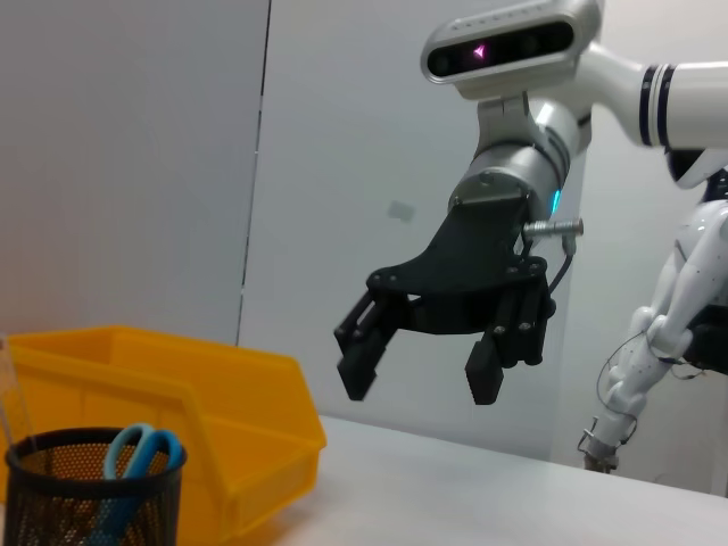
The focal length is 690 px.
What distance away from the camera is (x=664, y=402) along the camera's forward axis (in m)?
2.132

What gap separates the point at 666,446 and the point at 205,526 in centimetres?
201.7

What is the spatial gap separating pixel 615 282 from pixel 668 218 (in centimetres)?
25.1

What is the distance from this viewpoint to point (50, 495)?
31.2cm

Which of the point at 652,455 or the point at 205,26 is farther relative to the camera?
the point at 652,455

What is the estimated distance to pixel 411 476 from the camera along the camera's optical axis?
0.683 metres

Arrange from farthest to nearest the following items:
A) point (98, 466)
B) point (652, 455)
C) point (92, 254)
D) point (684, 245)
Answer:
1. point (652, 455)
2. point (684, 245)
3. point (92, 254)
4. point (98, 466)

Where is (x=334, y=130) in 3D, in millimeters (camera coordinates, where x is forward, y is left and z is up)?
(877, 27, 185)

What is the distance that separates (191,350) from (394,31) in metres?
0.485

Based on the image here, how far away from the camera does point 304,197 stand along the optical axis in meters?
0.890

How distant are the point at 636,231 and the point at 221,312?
1712 millimetres

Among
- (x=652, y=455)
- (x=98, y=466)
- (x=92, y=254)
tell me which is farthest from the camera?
(x=652, y=455)

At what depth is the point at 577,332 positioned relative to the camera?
7.358ft

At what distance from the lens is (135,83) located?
0.673 m

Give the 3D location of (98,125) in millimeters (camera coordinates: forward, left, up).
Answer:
(629, 232, 136)

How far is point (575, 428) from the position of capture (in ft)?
7.341

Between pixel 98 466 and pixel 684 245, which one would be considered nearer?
pixel 98 466

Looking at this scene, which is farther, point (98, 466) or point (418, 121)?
point (418, 121)

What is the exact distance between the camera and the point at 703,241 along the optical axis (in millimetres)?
1852

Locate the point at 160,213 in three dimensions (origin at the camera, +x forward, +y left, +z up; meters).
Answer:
(0.730, 0.205, 0.066)

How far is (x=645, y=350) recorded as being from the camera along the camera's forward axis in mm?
1880

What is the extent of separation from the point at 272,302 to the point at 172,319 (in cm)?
16.4

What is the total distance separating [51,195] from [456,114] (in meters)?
0.466
